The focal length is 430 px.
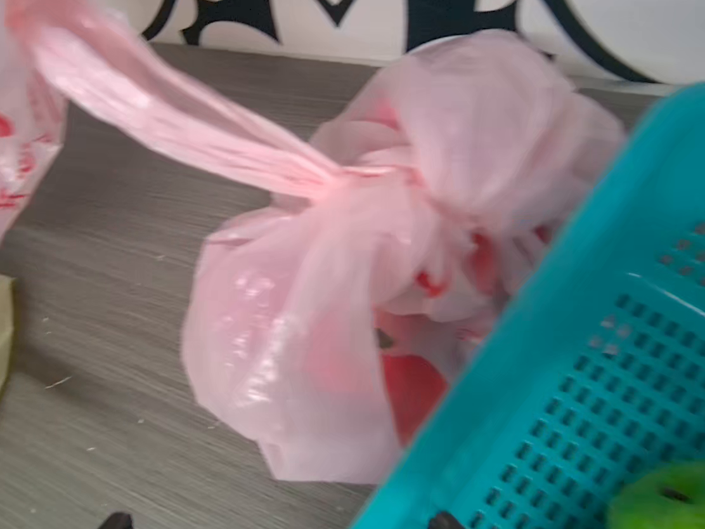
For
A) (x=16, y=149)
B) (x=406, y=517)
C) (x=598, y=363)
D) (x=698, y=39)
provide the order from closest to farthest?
1. (x=406, y=517)
2. (x=16, y=149)
3. (x=598, y=363)
4. (x=698, y=39)

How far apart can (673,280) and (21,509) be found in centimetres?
46.0

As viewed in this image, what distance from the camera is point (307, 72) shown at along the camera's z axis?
1.363 feet

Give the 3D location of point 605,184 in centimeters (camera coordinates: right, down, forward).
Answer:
(10.4, -3.1, 19.9)

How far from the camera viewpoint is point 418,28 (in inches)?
14.93

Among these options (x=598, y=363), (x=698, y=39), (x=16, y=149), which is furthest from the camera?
(x=698, y=39)

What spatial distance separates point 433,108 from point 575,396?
6.90 inches

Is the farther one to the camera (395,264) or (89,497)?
(89,497)

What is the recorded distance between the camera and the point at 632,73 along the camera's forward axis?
363 mm

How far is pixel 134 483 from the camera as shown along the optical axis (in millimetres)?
275

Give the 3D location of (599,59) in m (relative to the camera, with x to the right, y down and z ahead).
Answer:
(0.182, -0.143, 0.360)

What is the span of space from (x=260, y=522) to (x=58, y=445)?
173mm

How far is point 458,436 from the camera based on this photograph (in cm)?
16.7

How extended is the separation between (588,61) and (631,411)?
0.245m

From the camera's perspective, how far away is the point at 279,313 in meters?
0.178

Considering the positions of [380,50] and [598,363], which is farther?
[380,50]

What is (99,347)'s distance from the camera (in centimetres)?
32.1

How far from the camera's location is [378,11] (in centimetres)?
37.6

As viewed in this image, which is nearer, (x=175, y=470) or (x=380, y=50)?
(x=175, y=470)

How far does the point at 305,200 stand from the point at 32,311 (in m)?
0.304

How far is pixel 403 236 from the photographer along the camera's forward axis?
7.39 inches

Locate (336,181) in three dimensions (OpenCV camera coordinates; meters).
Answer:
(-0.009, -0.035, 0.198)

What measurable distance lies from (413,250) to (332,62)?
0.288 m
